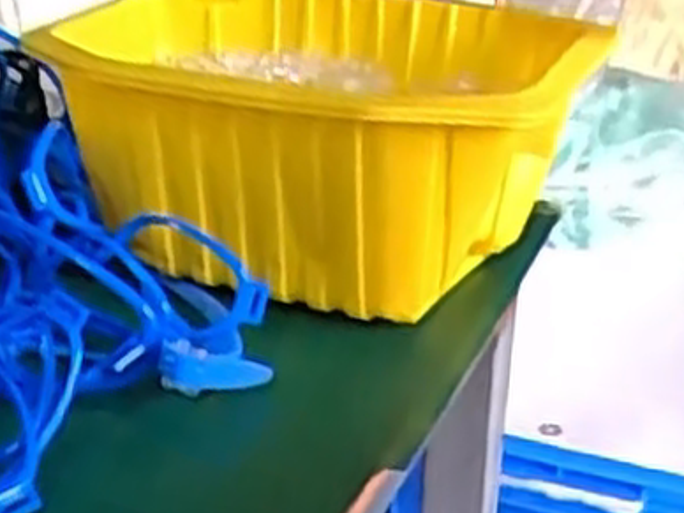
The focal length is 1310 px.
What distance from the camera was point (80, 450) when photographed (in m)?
0.529

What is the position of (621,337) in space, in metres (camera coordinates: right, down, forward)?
(0.272, 0.079, 1.275)

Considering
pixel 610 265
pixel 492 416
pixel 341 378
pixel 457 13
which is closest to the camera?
pixel 341 378

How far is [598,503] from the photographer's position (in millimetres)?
833

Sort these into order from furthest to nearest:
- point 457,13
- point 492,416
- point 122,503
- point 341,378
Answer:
point 492,416 > point 457,13 > point 341,378 > point 122,503

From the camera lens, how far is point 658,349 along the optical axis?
1.284 m

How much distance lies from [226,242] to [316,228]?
0.052 m

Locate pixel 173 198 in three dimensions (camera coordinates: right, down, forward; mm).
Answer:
(-79, -27, 611)

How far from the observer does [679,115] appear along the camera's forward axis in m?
1.244

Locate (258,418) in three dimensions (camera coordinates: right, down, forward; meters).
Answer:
(-0.036, 0.070, 0.560)

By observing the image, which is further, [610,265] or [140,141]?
[610,265]

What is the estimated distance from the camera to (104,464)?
0.531m

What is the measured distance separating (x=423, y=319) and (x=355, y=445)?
0.069 metres

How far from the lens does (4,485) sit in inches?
19.12

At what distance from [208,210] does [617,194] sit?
650 millimetres

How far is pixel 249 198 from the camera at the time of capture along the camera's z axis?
575mm

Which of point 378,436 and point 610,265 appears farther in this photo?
point 610,265

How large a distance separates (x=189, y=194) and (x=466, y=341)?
5.84 inches

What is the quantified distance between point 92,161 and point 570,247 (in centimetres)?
66.1

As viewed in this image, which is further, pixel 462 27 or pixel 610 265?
pixel 610 265

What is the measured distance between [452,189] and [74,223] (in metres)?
0.167

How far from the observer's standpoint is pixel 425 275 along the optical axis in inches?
22.67

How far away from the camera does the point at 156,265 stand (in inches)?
25.10
